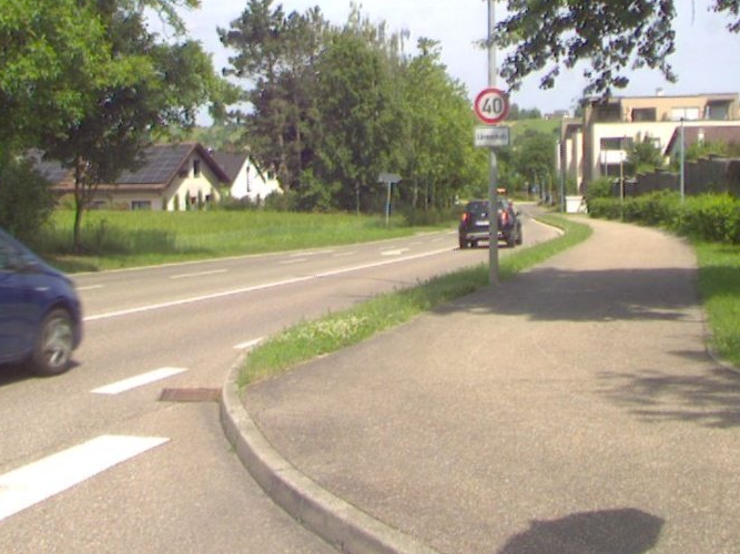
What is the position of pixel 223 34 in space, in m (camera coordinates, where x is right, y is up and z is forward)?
(-9.53, 15.09, 69.34)

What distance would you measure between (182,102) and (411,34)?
46.7 m

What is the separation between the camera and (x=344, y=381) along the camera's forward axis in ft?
27.5

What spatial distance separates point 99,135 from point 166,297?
1130 centimetres

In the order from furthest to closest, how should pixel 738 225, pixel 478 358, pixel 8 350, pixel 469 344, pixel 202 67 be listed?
pixel 202 67 → pixel 738 225 → pixel 469 344 → pixel 478 358 → pixel 8 350

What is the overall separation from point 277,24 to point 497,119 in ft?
184

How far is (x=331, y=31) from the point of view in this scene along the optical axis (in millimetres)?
73673

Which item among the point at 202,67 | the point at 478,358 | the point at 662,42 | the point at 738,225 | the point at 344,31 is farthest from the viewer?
the point at 344,31

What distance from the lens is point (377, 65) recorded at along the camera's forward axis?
68.6 m

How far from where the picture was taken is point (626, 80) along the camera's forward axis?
13.8m

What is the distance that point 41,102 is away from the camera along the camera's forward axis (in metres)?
24.5

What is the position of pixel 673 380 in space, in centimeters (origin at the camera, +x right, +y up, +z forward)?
(216, -70, 801)

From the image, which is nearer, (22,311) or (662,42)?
(22,311)

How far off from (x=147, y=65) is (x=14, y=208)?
450 centimetres

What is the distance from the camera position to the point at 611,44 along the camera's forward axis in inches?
538

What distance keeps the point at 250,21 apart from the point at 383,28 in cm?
926

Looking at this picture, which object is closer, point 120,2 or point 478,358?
point 478,358

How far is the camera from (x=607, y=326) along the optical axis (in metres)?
11.9

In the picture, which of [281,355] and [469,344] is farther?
[469,344]

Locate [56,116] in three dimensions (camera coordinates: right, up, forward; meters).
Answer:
(-7.29, 3.58, 24.72)

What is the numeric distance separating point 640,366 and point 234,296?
10.2 meters

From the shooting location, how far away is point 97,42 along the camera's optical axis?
2227 cm

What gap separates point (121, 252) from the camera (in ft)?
98.9
